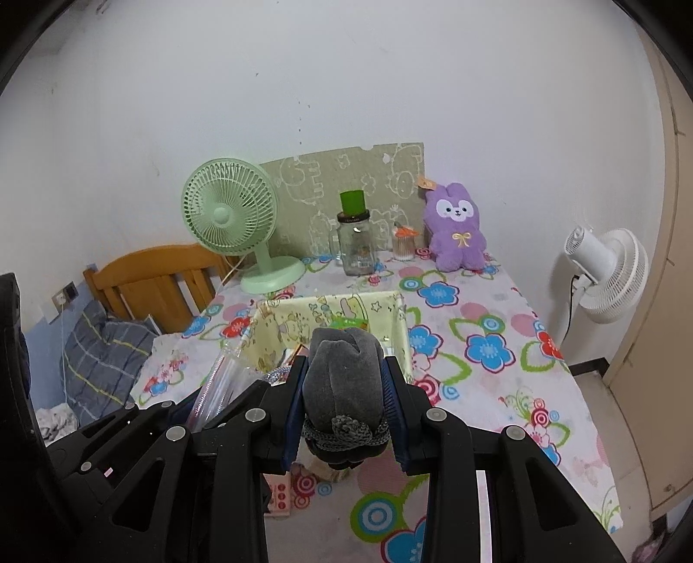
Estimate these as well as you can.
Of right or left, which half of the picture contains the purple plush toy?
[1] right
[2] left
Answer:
1
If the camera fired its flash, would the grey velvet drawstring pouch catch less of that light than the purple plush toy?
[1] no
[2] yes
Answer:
1
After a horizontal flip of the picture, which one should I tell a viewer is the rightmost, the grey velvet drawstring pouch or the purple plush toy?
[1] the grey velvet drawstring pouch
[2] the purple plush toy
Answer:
1
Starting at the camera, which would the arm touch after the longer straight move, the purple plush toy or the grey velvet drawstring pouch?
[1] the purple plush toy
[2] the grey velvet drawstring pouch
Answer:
1
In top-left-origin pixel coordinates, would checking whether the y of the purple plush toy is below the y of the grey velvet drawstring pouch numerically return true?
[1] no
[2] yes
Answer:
2
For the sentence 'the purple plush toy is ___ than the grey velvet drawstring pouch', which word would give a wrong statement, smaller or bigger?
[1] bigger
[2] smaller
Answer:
2
